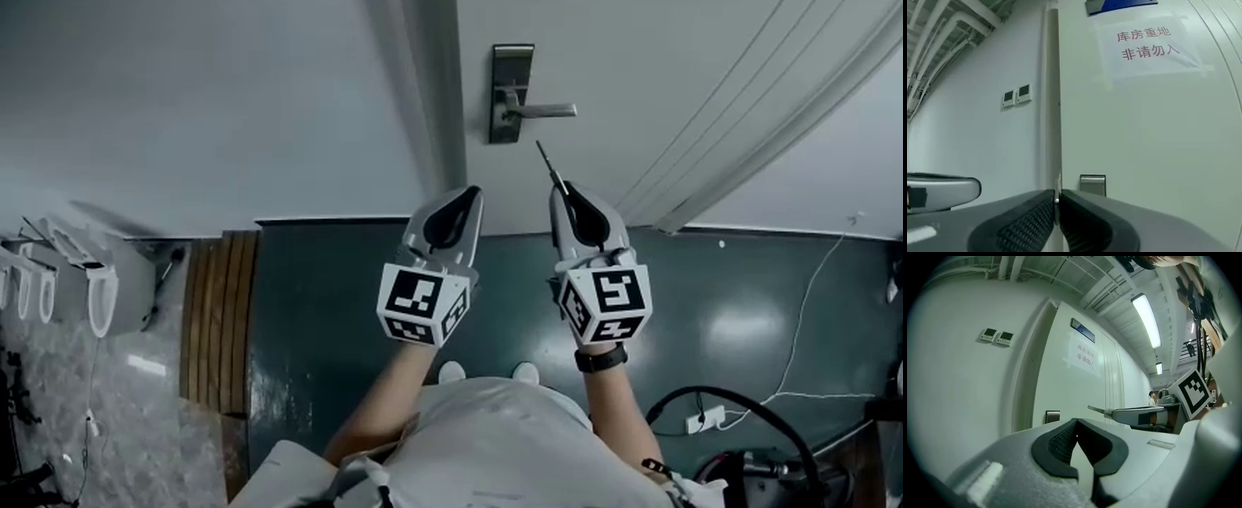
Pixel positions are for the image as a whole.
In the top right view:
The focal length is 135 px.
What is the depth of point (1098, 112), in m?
0.38
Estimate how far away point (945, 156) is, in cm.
98.1
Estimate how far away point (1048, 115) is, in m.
0.51
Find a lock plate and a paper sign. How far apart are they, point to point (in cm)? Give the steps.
Lock plate: pixel (1092, 183), depth ≈ 33.9 cm
Paper sign: pixel (1150, 46), depth ≈ 34.1 cm
Difference in the image plane ≈ 44.3 cm
Depth difference = 34.1 - 33.9 = 0.2 cm
Distance = √(difference in the image plane² + depth difference²) = √(44.3² + 0.2²) = 44.3 cm
